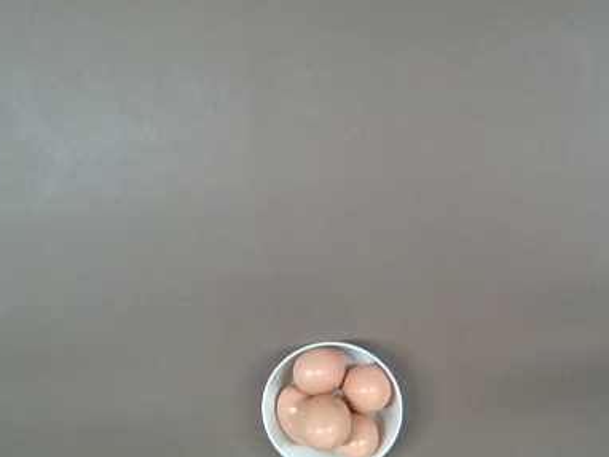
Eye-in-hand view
### Work out how far the bowl at (279,429) is from point (440,239).
(1) 21.6 cm (2) 10.4 cm
1

### Give an estimate of the distance between point (177,341) and point (582,344).
(1) 7.9 cm (2) 3.7 cm (3) 36.7 cm (4) 17.0 cm
3

### I want to know how far point (295,183) is from point (343,69).
(1) 18.0 cm (2) 6.2 cm (3) 10.6 cm
3

### Checking: how far is point (295,183) from my camera right now?
(1) 231.5 cm (2) 54.8 cm (3) 112.6 cm (4) 26.6 cm
2

